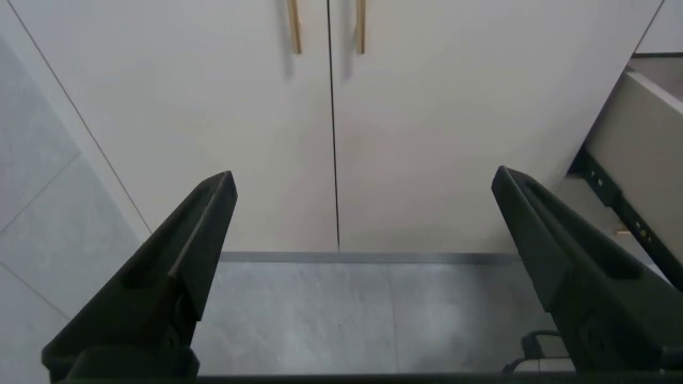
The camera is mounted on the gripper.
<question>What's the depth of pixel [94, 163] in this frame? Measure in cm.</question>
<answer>It's about 58.7 centimeters away.</answer>
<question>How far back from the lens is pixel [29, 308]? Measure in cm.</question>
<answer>Approximately 50.4 centimeters.</answer>
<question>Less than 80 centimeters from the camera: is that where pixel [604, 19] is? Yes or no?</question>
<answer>yes</answer>
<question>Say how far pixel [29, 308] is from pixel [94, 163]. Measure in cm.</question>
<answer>Roughly 24.1 centimeters in a straight line.</answer>
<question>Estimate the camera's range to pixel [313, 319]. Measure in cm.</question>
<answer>It's roughly 74.2 centimeters from the lens.</answer>
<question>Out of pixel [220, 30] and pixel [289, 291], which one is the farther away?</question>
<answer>Pixel [289, 291] lies farther out.</answer>
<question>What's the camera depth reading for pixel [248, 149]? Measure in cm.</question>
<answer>Close to 55.7 centimeters.</answer>
